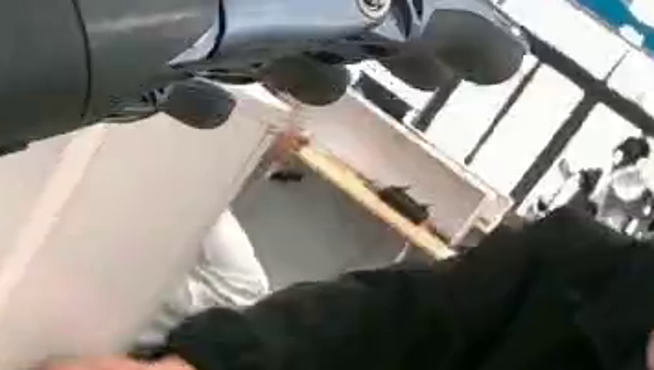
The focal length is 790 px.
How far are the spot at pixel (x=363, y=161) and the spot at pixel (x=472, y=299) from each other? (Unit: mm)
About 2005 millimeters.
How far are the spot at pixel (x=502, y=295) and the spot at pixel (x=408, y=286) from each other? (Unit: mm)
About 97 millimeters.
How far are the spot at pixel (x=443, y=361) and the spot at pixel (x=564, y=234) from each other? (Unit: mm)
About 184 millimeters.
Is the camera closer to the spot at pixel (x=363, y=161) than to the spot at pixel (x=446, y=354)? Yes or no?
No.
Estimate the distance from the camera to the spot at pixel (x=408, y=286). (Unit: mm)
About 816 millimeters.
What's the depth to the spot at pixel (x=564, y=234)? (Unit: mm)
About 818 millimeters.
